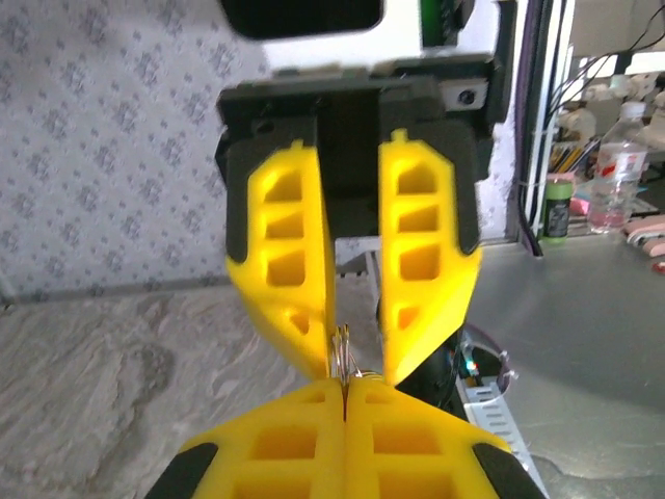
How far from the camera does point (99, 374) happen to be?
22.03 inches

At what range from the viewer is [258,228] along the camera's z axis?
0.360 ft

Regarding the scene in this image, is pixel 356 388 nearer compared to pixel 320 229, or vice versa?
pixel 356 388

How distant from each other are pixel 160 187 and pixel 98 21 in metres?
0.26

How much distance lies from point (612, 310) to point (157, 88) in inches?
29.74

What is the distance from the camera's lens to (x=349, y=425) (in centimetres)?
6.9

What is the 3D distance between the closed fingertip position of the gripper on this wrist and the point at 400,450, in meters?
0.02

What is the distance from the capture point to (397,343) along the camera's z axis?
9.8 cm

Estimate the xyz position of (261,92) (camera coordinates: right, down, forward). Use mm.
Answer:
(-24, -50, 129)

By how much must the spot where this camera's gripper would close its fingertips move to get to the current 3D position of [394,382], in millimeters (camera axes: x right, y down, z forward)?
(12, -3, 5)

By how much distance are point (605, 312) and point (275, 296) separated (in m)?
0.61

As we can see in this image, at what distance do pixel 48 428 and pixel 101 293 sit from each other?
377 mm

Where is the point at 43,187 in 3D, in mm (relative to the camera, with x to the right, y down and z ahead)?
(-517, -110, 708)

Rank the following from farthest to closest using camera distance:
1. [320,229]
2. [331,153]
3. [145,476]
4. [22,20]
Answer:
[22,20]
[145,476]
[331,153]
[320,229]

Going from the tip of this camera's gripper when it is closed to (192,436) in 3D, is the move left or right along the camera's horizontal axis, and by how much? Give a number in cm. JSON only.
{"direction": "left", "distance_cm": 16.6}

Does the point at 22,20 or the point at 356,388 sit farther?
the point at 22,20

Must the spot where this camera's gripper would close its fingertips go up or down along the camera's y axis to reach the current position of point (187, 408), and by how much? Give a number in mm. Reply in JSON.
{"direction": "down", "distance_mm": 158}

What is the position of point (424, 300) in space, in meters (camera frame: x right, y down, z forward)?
(0.021, 0.012, 0.100)

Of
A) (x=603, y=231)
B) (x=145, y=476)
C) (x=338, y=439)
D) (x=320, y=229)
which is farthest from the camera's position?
(x=603, y=231)

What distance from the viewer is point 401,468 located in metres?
0.06

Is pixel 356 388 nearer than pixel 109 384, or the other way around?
pixel 356 388

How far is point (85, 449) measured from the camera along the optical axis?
1.503ft

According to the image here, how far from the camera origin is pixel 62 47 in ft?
1.98

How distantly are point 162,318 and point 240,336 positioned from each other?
15.1 centimetres

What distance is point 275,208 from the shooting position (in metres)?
0.11

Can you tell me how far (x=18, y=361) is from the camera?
0.60 meters

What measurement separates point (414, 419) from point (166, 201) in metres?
0.74
